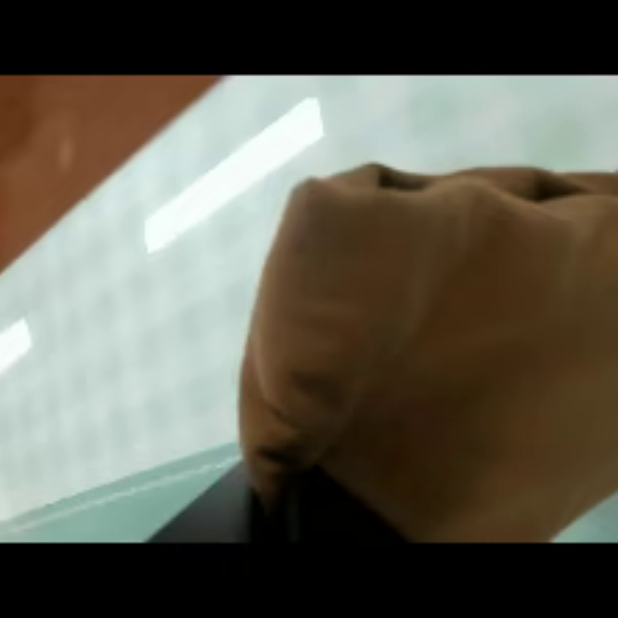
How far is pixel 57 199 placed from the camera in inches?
33.94

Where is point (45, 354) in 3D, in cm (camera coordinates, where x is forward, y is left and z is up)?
(86.5, 36.5, -6.3)

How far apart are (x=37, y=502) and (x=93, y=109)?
1.758 feet

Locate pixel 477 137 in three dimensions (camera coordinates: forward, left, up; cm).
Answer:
(49.1, -12.4, 12.6)

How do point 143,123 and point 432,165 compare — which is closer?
point 432,165

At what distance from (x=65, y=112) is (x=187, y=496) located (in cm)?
50.7

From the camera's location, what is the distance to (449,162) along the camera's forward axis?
50.3 centimetres

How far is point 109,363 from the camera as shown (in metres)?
0.77

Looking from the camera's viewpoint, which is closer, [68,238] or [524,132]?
[524,132]

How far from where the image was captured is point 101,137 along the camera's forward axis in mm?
799

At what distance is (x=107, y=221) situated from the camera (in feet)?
2.59

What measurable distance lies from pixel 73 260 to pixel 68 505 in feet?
1.07

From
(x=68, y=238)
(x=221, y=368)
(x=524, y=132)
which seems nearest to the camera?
(x=524, y=132)

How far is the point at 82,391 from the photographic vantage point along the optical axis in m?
0.80

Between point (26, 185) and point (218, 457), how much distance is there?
503 millimetres

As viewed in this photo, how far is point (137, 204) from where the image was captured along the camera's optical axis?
29.54 inches

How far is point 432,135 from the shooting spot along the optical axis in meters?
0.51

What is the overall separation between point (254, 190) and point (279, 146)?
4.9 cm

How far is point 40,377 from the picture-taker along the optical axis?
0.87m

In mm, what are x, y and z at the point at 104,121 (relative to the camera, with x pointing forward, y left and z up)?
(791, 253, 233)

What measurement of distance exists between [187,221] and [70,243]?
236 millimetres

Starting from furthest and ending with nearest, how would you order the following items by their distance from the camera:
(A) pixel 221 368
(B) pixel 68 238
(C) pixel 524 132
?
1. (B) pixel 68 238
2. (A) pixel 221 368
3. (C) pixel 524 132

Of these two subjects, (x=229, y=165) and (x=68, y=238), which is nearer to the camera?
(x=229, y=165)
